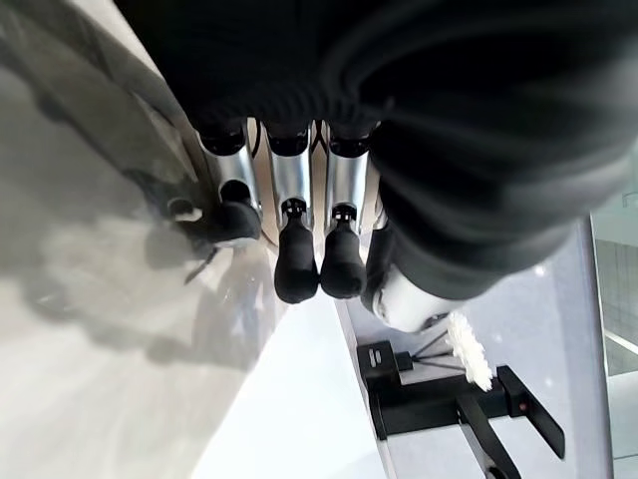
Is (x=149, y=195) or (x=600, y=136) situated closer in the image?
(x=600, y=136)

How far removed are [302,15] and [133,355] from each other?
88 mm

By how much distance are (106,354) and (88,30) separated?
0.266ft

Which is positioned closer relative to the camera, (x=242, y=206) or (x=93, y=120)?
(x=93, y=120)

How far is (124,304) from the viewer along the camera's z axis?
0.267 ft

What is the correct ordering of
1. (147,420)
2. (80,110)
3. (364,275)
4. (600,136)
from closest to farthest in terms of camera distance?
(600,136)
(80,110)
(147,420)
(364,275)

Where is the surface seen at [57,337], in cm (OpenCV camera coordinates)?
(-5.6, 1.6, 6.5)

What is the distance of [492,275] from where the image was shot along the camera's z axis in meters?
0.075

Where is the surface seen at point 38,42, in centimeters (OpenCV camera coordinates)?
(-6.1, -4.6, 6.4)

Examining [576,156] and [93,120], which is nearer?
[576,156]

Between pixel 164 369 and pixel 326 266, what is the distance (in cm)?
6.4

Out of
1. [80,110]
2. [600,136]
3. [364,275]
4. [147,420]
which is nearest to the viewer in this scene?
[600,136]

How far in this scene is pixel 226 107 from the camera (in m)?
0.075

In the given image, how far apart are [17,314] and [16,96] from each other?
0.134 ft

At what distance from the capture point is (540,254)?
0.068 meters

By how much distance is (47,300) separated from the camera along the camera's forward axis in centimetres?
6.3

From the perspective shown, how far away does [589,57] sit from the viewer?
38 mm

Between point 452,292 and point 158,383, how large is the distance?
0.090 meters

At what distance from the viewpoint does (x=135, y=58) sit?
0.087 m

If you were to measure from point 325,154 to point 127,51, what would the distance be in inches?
2.78

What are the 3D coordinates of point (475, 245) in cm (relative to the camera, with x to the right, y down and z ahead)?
(3.3, -0.3, 6.8)

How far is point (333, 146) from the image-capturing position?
0.116 meters

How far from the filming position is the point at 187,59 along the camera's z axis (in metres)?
0.063
